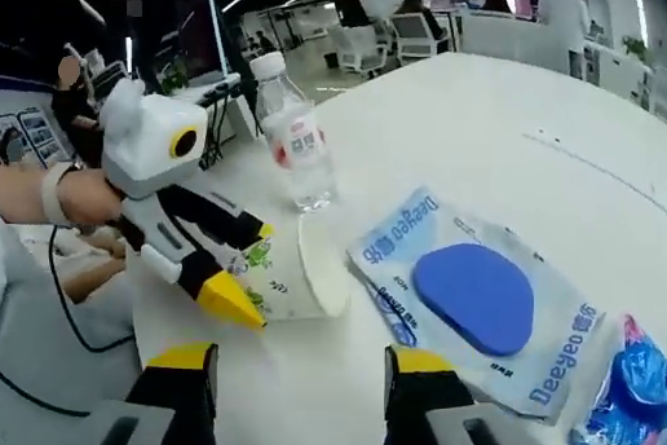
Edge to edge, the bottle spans two inches.
